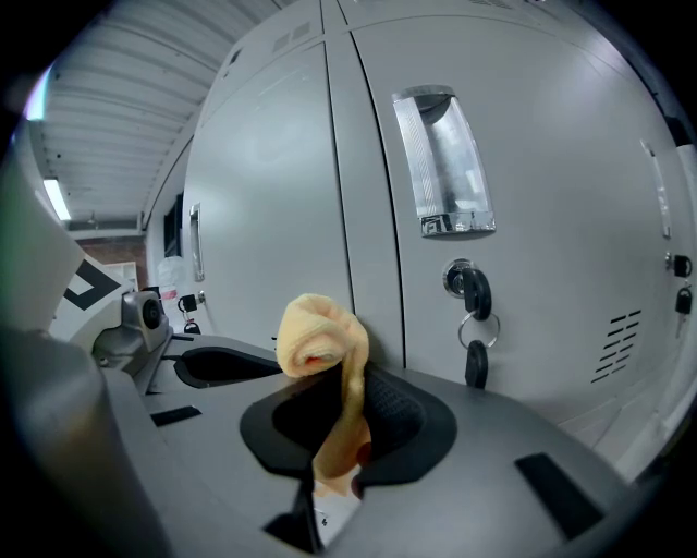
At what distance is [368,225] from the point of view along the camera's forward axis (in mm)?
96

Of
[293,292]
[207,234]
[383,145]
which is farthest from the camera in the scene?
[207,234]

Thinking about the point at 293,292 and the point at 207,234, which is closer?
the point at 293,292

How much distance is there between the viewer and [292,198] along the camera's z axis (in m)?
0.112

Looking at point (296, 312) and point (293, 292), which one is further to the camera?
point (293, 292)

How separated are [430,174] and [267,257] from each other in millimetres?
132

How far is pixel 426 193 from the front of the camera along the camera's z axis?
0.081 m

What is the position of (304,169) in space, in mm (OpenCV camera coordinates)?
(-34, -82, 106)

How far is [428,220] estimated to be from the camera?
83 mm

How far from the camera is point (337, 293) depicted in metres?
0.110

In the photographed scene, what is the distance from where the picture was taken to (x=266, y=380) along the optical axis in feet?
0.223

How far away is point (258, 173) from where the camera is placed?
0.122 m

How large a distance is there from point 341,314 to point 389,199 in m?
0.076

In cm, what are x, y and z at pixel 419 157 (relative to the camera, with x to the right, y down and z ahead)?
(4.0, -7.1, 7.9)

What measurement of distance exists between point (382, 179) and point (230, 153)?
0.186 m

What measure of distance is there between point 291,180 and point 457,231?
0.120 meters

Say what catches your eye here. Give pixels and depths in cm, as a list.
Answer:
- chrome handle [444,164]: 7.5 cm

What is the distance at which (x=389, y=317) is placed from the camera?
100mm
